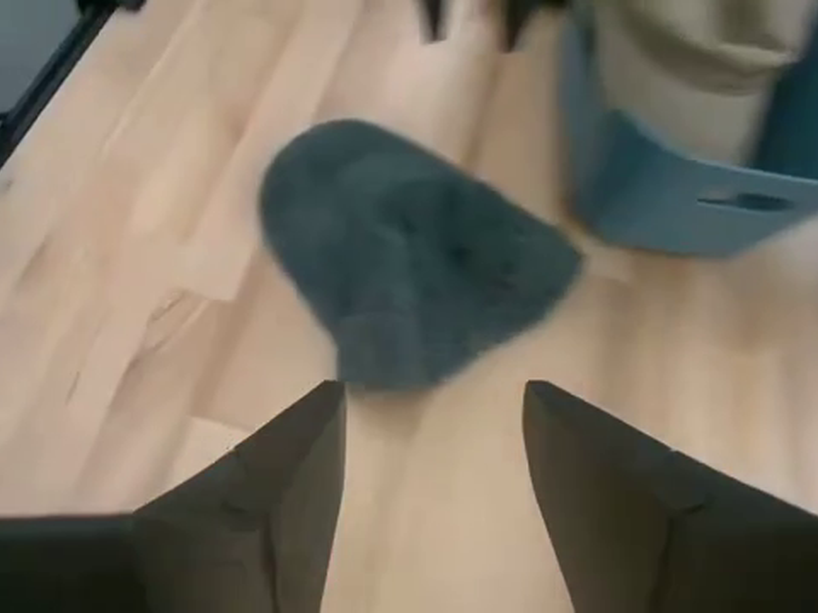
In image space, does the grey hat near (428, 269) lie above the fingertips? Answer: Yes.
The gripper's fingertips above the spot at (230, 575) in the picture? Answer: Yes.
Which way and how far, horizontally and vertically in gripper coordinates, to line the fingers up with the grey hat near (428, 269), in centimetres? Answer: Move 1.3 cm right and 4.3 cm down.
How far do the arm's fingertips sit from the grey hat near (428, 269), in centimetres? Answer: Roughly 24.1 cm.
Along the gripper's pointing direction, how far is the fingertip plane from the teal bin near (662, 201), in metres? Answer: 0.272 m forward.
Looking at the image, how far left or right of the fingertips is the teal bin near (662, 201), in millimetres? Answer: That's 170 mm right.
